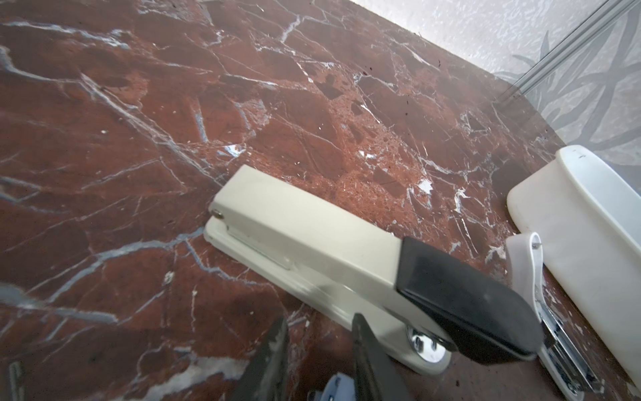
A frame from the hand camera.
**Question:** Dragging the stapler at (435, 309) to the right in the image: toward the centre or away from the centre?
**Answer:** Away from the centre

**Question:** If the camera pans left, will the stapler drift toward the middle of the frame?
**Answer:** No

